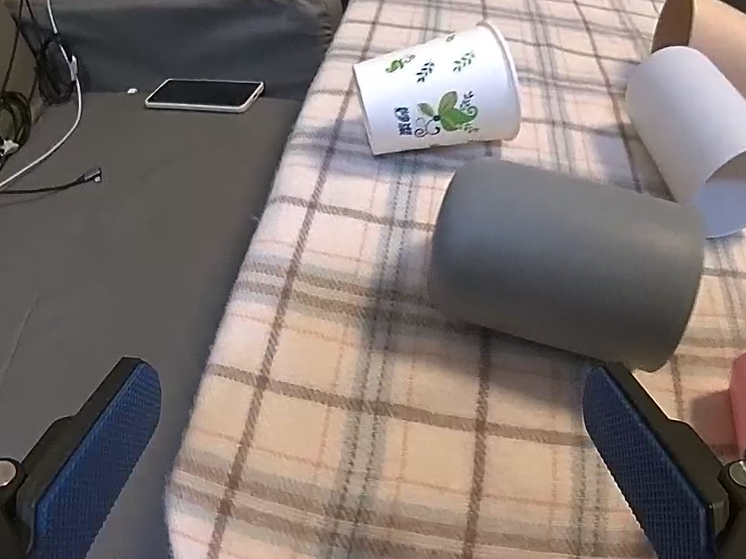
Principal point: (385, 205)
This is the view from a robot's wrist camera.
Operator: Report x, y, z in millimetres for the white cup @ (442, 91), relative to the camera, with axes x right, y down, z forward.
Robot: [38, -65, 258]
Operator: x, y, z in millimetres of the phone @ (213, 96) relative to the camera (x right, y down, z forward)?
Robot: [-213, -169, 677]
